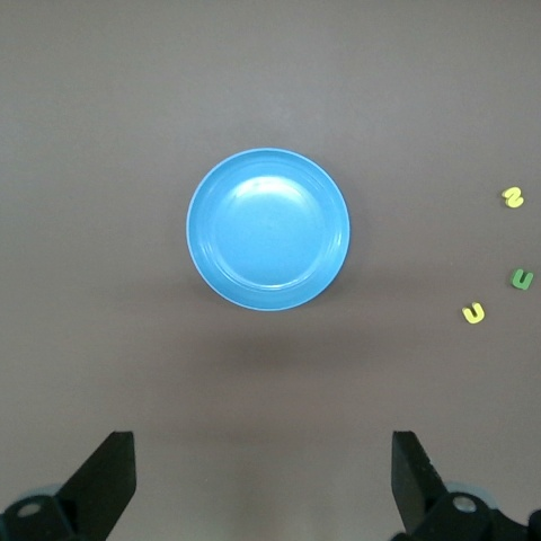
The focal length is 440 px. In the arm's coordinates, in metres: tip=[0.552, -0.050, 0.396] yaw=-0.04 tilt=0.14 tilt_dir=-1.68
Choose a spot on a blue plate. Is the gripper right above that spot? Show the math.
Blue plate: pixel (267, 222)
Spot straight below the gripper: (286, 253)
Gap right in the image: about -0.023 m
Gap up in the image: about 0.039 m
Image right, in the arm's axes = (cos(yaw), sin(yaw)) = (cos(-0.04), sin(-0.04)) = (0.999, -0.040)
Image up, in the arm's axes = (-sin(yaw), cos(yaw)) = (0.040, 0.999)
Move = gap right * image right + gap up * image up = -0.023 * (0.999, -0.040) + 0.039 * (0.040, 0.999) = (-0.021, 0.040) m
Target = tip + move = (0.552, -0.050) + (-0.021, 0.040) = (0.531, -0.010) m
Length of the move = sqrt((-0.021)^2 + 0.040^2) = 0.045 m
Lined up (within 0.02 m)? 0.045 >= 0.02, so no
